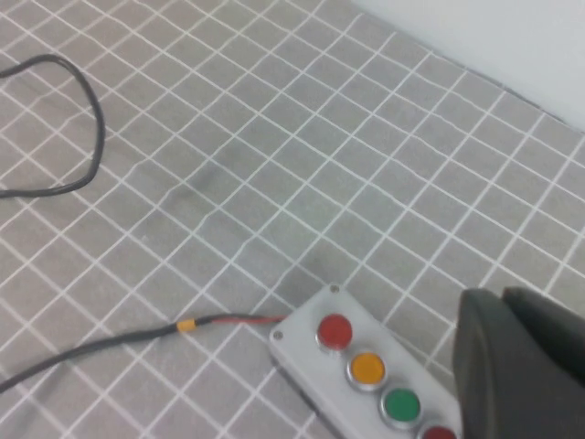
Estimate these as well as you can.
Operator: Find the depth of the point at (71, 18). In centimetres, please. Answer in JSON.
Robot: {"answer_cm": 70.1}
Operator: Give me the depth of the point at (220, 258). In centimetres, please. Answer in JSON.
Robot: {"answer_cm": 52.8}
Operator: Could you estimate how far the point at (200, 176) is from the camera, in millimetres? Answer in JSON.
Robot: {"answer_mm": 576}
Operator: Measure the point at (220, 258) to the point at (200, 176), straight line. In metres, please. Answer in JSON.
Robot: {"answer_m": 0.099}
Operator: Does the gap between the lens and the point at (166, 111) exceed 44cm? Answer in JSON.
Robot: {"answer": true}
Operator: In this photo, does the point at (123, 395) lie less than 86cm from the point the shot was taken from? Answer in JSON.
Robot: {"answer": true}
